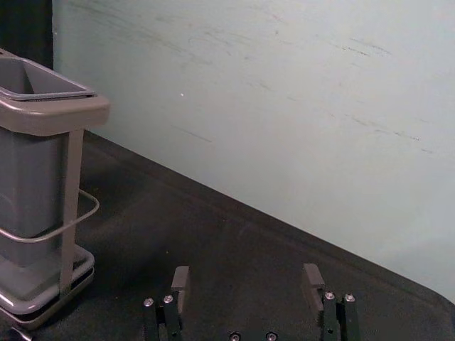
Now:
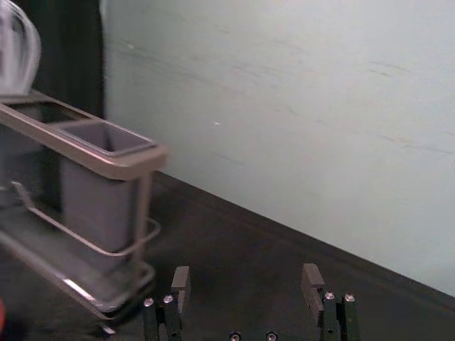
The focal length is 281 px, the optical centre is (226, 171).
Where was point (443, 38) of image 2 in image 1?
[423, 19]
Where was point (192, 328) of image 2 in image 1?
[140, 328]
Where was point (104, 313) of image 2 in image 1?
[18, 316]
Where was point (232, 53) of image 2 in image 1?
[202, 16]
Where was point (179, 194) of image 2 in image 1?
[135, 168]
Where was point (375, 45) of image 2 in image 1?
[355, 20]
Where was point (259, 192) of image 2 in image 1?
[224, 171]
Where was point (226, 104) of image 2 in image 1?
[193, 74]
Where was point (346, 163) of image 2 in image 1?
[316, 145]
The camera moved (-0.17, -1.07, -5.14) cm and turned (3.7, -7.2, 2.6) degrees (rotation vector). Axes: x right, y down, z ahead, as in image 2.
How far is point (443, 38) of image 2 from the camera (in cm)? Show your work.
Same point in image 1: (423, 19)
Lens distortion: small
With the camera's turn undone = (423, 19) rotated by (-3.7, 7.2, -2.6) degrees = (465, 18)
Disparity in x = 465 − 443 = 22 px
Pixels from centre = 465 − 226 = 239 px
Depth = (focal length × move right − pixels from centre × move ahead) / disparity = (281 × (-0.17) − 239 × (-5.14)) / 22 = (-47.77 − (-1228.46)) / 22 = 1180.69 / 22 = 53.7 cm
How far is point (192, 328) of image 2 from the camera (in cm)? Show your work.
Same point in image 1: (140, 328)
Lens distortion: small
With the camera's turn undone = (140, 328) rotated by (-3.7, 7.2, -2.6) degrees = (182, 351)
Disparity in y = 351 − 328 = 23 px
Pixels from centre = 351 − 171 = 180 px
Depth = (focal length × move down − pixels from centre × move ahead) / disparity = (281 × (-1.07) − 180 × (-5.14)) / 23 = (-300.67 − (-925.2)) / 23 = 624.53 / 23 = 27.2 cm
